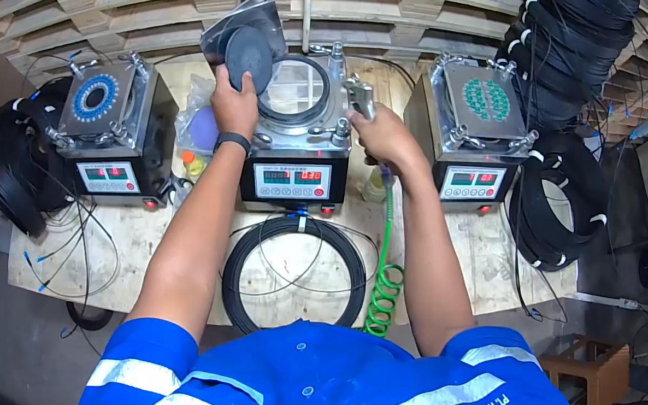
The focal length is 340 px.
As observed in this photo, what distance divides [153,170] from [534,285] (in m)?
1.100

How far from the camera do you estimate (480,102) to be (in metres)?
0.609

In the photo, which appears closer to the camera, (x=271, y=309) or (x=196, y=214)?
(x=196, y=214)

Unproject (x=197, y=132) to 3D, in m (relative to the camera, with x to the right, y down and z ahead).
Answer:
(-0.314, -0.172, 0.783)

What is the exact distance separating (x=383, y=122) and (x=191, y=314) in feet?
1.122

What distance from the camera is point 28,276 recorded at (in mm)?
714

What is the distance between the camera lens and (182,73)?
90.8 cm

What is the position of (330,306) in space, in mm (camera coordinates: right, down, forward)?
(19, 243, 762)

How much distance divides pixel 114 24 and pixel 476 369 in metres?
1.276

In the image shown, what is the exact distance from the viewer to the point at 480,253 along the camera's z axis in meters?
0.818

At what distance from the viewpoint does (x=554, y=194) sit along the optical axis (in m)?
0.882

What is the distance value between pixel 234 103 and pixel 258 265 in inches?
16.17

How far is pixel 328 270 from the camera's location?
0.785m

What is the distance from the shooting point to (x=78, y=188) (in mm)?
671

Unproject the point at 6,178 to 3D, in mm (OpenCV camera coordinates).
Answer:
(-736, -34, 524)

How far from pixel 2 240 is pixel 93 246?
1.544 metres

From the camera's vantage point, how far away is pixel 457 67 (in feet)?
2.119

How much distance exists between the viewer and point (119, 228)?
2.545 ft

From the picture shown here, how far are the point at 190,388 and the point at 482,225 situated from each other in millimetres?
809
